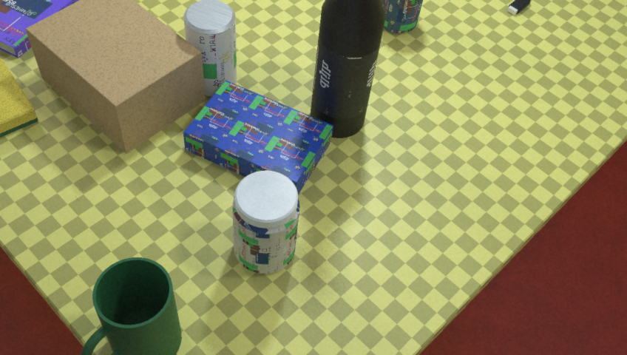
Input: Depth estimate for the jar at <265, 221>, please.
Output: About 712 millimetres from the camera.
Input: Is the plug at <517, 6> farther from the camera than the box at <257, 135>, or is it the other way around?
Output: The plug sits farther back.
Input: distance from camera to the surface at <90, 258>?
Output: The depth is 797 millimetres.
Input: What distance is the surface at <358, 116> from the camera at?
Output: 910 millimetres or so.
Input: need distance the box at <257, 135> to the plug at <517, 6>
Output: It's about 514 millimetres.
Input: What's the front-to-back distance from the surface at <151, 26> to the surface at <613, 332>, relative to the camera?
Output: The surface at <613, 332> is farther by 744 millimetres.
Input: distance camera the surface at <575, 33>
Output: About 1098 millimetres.
